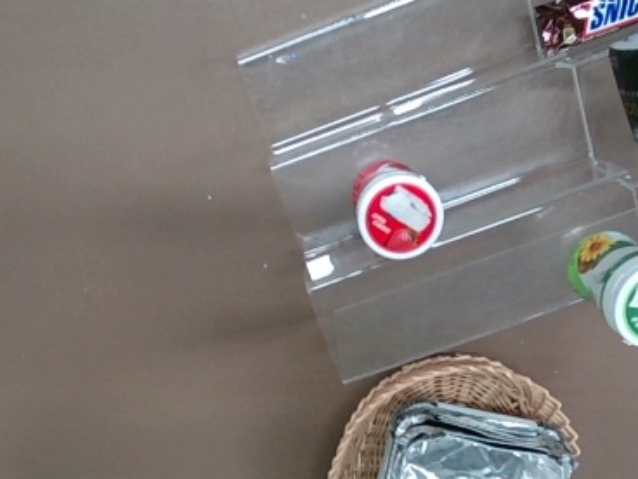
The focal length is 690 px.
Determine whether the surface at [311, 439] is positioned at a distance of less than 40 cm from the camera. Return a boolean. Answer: false
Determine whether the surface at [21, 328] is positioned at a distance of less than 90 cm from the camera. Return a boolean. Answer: true
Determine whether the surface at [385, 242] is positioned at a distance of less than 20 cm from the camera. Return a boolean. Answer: false
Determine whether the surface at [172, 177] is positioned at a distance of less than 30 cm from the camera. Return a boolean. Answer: false
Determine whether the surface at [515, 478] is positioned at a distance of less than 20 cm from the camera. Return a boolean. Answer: false
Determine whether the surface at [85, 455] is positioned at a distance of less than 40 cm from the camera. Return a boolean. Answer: false
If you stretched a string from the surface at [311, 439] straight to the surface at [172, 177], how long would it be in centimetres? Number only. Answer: 27.5
